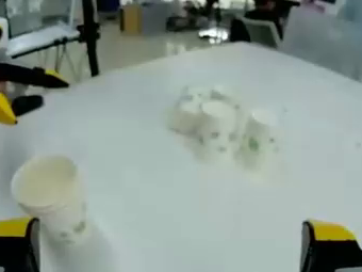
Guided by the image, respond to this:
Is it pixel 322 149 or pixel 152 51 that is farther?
pixel 152 51

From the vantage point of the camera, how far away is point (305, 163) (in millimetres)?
349

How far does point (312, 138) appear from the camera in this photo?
16.12 inches

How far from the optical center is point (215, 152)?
1.099 feet

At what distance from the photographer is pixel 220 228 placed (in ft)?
0.84

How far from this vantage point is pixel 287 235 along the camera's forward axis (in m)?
0.24

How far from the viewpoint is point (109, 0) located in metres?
4.64

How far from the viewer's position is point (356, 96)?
2.027 feet

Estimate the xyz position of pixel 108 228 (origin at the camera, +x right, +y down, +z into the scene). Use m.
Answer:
(-0.086, 0.113, 0.247)

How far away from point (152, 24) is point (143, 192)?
518.8cm

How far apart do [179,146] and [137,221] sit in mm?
159

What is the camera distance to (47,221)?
175mm

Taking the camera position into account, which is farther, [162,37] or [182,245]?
[162,37]

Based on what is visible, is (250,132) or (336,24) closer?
(250,132)

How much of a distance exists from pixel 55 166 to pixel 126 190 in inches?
4.68

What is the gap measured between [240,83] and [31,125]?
0.56m

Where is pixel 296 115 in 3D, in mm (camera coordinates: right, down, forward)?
(273, -44, 483)

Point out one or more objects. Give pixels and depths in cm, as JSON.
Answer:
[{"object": "lone upright cup", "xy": [53, 195], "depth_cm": 17.4}]
